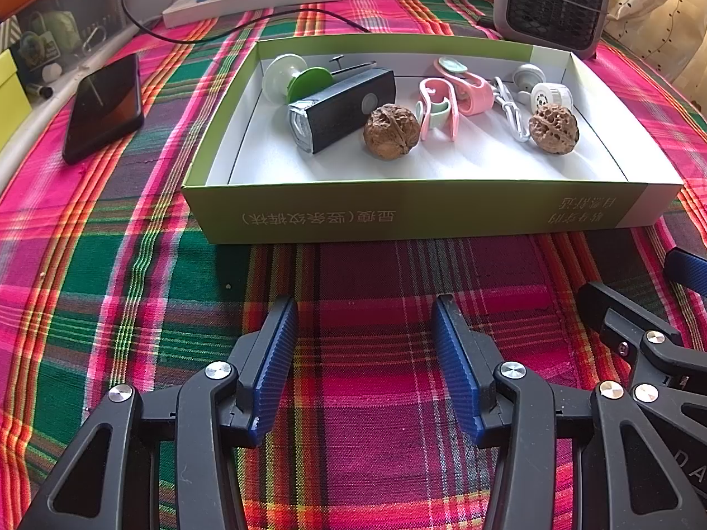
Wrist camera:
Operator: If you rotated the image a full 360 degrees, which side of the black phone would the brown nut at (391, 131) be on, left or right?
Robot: right
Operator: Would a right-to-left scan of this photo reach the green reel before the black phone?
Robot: yes
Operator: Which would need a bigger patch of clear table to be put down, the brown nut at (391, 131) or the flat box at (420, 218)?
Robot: the flat box
